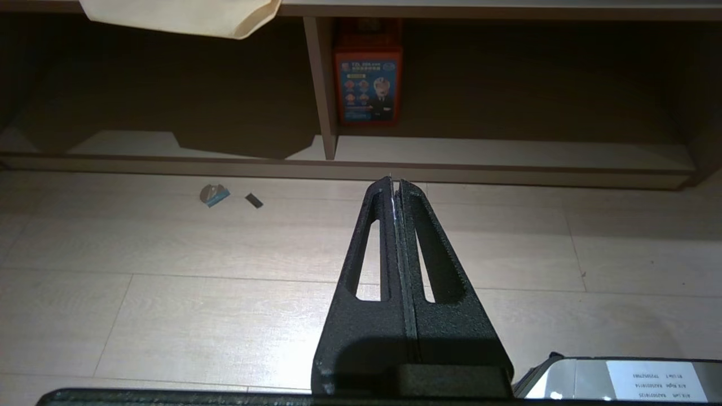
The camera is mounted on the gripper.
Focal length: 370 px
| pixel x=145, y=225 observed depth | 82 cm. |
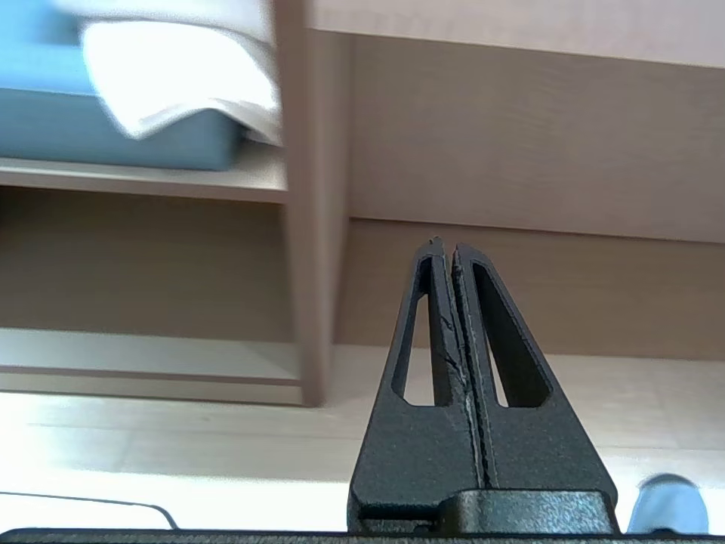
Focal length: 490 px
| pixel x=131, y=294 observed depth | 92 cm. |
